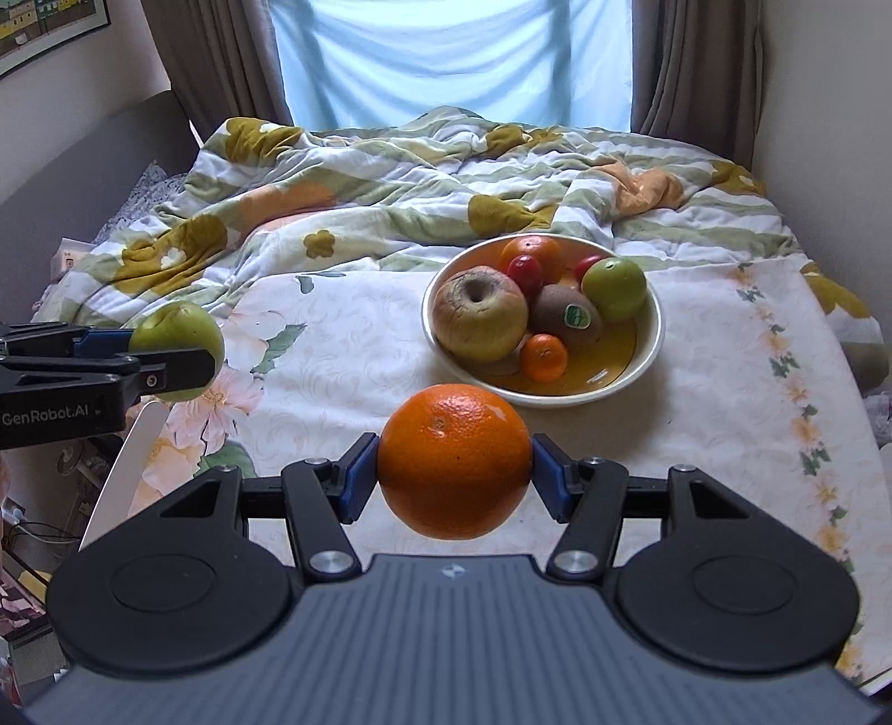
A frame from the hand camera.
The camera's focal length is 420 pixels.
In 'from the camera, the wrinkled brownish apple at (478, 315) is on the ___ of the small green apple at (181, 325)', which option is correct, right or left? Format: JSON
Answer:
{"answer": "right"}
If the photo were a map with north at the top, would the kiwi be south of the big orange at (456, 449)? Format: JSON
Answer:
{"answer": "no"}
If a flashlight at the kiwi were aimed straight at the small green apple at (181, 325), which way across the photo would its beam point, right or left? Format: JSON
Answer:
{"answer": "left"}
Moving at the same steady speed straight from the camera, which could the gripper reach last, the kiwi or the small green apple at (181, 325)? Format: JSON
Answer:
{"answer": "the kiwi"}
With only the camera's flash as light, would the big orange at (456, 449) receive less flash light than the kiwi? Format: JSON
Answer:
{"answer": "no"}
